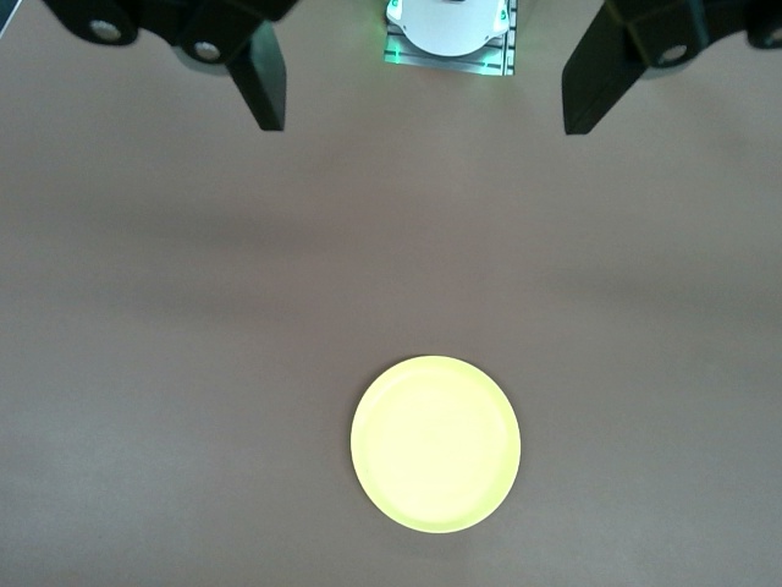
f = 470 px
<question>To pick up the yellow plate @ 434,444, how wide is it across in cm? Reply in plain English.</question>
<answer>Somewhere near 19 cm.</answer>
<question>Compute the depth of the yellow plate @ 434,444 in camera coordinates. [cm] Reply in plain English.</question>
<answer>52 cm, roughly.</answer>
